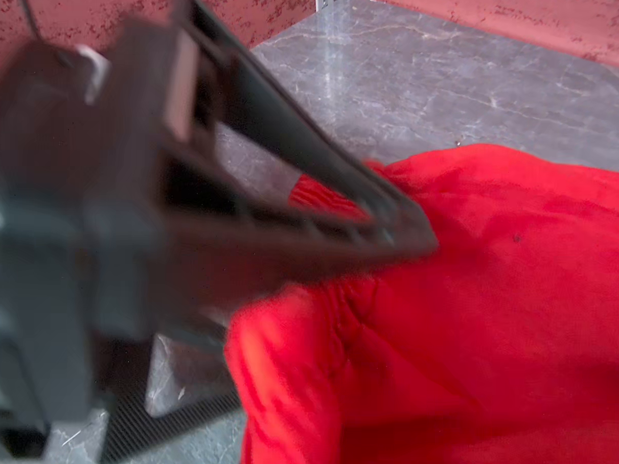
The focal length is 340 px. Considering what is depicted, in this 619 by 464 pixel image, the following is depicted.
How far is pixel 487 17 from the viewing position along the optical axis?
389mm

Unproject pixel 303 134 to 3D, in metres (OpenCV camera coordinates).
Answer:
(-0.002, -0.023, 0.086)

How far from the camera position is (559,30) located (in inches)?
13.77

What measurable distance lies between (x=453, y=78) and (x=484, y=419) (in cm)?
26.7

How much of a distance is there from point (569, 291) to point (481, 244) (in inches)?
1.61

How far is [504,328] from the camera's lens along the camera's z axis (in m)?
0.168

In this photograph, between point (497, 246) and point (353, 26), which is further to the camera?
point (353, 26)

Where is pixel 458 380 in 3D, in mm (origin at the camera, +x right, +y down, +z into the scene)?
(64, 61, 157)

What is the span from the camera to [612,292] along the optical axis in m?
0.170

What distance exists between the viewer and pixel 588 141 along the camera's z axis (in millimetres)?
259

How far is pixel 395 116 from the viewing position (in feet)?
0.964

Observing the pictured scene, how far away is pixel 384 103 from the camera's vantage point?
1.003 ft

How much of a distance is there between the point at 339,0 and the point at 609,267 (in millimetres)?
404

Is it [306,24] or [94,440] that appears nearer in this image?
[94,440]

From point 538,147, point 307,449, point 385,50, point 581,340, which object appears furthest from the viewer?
point 385,50

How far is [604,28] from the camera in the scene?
328 mm

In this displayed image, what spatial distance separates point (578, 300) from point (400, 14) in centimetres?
34.5

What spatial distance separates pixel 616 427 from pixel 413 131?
202 mm

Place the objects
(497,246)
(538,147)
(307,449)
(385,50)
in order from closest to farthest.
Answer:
(307,449) < (497,246) < (538,147) < (385,50)

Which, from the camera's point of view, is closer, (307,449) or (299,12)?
(307,449)

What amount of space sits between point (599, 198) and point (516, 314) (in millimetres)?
75

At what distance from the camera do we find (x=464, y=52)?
0.342 metres

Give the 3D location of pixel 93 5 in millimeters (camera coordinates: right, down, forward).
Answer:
(-211, -206, 318)
